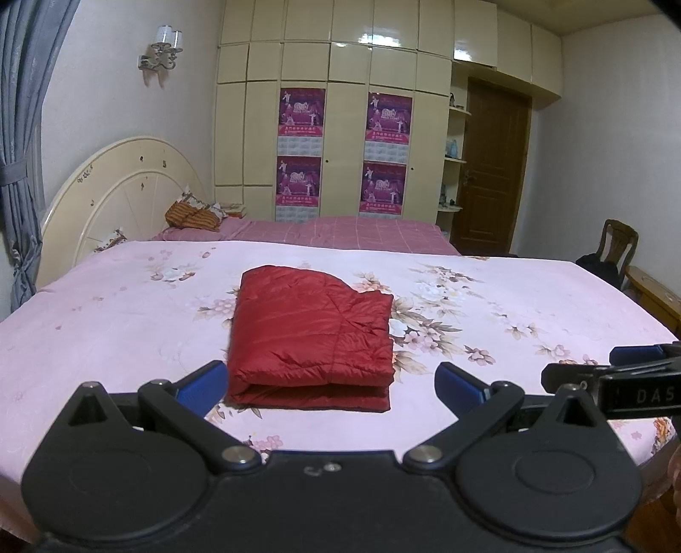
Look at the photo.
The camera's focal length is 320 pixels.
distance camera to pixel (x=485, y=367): 44 centimeters
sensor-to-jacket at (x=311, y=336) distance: 38 centimeters
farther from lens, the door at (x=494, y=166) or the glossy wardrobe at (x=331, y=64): the door
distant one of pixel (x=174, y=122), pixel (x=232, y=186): pixel (x=232, y=186)
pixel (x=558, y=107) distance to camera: 207 centimeters
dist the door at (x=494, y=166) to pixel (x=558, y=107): 96 centimeters
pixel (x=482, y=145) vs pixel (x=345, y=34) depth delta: 73 centimeters
